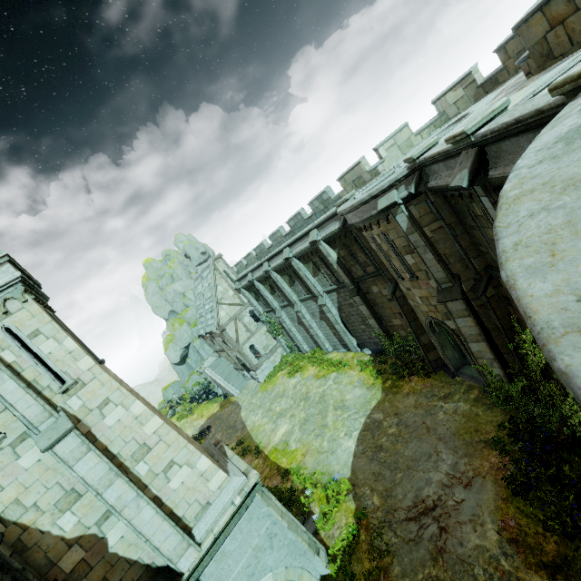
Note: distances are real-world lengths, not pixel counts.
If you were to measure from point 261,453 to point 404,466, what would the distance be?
11101 mm

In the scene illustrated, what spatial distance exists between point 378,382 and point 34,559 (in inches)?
653

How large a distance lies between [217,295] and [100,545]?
23.2 m

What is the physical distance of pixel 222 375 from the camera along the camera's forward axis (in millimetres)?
35406

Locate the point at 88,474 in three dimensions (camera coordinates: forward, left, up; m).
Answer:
(8.19, 5.69, -5.18)

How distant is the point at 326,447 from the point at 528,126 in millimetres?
16489

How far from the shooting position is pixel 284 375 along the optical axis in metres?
28.2

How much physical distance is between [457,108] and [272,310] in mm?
21751

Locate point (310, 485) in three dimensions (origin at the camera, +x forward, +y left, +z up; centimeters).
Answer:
(1494, -100, -1001)

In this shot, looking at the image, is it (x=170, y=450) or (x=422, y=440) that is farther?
(x=422, y=440)

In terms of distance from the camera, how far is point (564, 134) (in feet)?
8.69

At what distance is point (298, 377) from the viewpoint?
2586 cm

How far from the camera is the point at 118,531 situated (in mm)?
8531

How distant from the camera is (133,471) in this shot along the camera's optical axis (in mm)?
9039

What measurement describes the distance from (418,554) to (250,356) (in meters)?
22.8

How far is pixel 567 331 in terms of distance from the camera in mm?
1037

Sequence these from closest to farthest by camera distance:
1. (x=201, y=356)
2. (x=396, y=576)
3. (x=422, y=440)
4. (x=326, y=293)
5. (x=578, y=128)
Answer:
(x=578, y=128), (x=396, y=576), (x=422, y=440), (x=326, y=293), (x=201, y=356)

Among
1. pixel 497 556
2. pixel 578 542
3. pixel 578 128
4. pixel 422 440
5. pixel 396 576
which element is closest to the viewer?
pixel 578 128

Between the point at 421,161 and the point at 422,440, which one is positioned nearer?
the point at 421,161

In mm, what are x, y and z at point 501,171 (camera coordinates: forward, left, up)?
(5809, -4220, 2387)

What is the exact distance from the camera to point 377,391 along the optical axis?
17984mm

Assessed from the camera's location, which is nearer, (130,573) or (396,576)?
(130,573)

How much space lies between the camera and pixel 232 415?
29.2 meters
